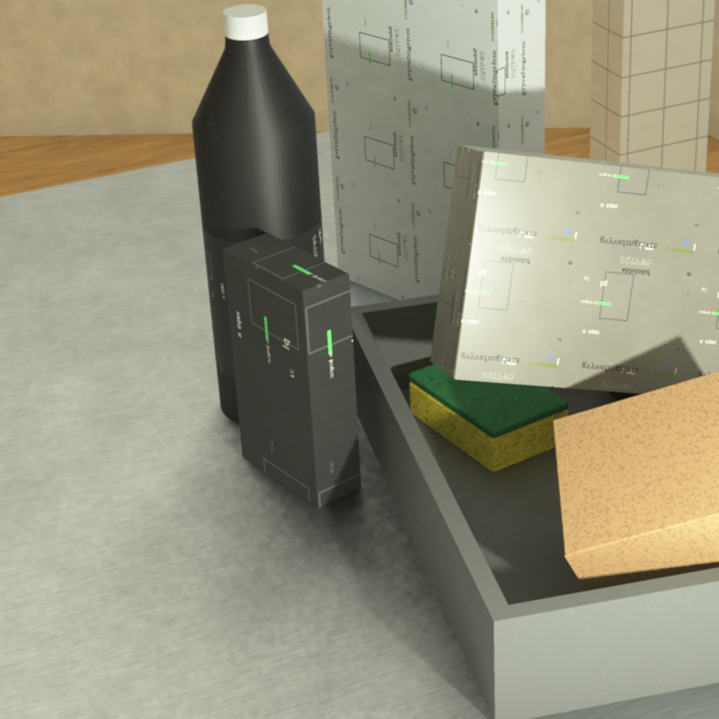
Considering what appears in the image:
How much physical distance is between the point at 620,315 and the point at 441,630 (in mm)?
242

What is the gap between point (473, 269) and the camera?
1.109 metres

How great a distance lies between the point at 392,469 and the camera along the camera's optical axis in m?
1.196

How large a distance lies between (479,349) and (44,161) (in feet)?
10.125

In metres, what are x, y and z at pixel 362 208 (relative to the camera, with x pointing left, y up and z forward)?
(-0.002, 0.128, 1.461)

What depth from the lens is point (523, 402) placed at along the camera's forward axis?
1.236 meters

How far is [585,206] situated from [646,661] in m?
0.301

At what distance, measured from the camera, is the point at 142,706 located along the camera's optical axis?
1022 millimetres

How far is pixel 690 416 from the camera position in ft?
3.405

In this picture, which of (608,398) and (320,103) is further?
(320,103)

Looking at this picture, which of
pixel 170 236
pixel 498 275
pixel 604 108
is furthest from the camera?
pixel 604 108

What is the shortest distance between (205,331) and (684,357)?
0.451m

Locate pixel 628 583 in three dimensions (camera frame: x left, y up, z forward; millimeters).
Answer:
(-162, -134, 1029)

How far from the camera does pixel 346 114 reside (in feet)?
4.687

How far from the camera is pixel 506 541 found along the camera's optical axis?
1.147 m

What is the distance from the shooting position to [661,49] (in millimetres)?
2413

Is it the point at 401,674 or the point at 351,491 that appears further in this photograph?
the point at 351,491
